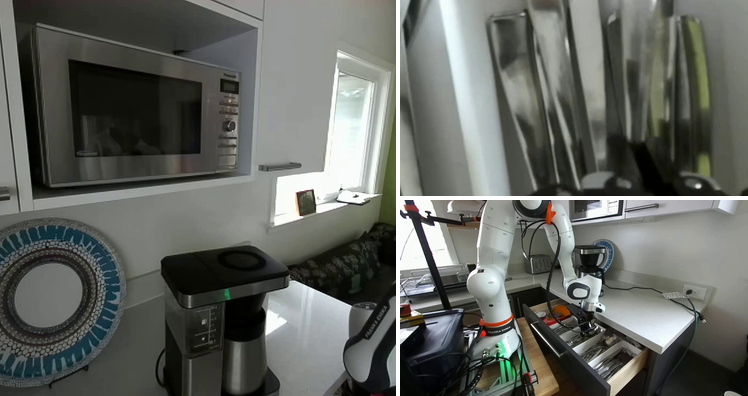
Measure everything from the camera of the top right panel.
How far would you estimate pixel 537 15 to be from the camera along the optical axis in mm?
179

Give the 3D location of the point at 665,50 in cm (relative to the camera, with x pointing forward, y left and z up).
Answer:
(17.9, -3.8, 2.0)

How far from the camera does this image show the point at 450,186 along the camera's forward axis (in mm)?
186

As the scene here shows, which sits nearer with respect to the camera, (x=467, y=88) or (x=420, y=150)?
(x=467, y=88)

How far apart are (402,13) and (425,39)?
0.045 ft

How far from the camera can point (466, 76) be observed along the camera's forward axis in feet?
0.541

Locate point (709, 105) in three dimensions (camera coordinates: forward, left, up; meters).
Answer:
(0.185, -0.058, -0.003)

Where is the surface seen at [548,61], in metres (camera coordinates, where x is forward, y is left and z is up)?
(0.178, 0.011, 0.015)

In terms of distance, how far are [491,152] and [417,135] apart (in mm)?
38

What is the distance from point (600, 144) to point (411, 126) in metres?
0.082

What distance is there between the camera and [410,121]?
180mm

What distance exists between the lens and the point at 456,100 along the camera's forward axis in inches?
7.17

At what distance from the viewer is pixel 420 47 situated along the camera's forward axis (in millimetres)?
183

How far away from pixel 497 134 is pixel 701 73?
90 mm

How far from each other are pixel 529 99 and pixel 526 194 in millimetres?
42

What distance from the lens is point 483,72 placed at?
17.5 centimetres

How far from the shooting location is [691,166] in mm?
184

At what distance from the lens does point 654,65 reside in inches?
7.02

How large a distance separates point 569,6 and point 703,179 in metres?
0.089
